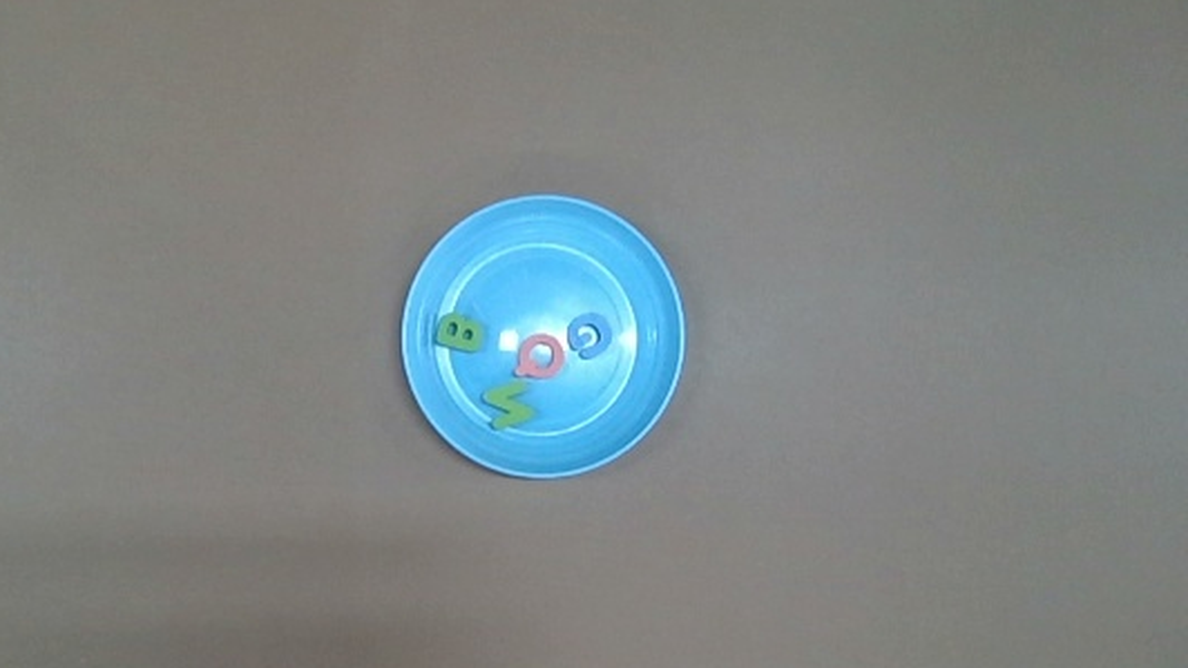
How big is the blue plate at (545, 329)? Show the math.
Physical size ~ 19.8 cm
Edges: (403, 337), (684, 337)
Size in the image = 684 - 403 = 281 px
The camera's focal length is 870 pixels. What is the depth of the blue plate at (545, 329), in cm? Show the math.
Depth = focal length * physical size / size in the image = 870 * 19.8 / 281 = 61.3 cm
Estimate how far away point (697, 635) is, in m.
0.64
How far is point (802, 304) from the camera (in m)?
0.63
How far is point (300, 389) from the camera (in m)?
0.64
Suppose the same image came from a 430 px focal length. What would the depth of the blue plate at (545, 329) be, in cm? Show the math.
Depth = focal length * physical size / size in the image = 430 * 19.8 / 281 = 30.3 cm
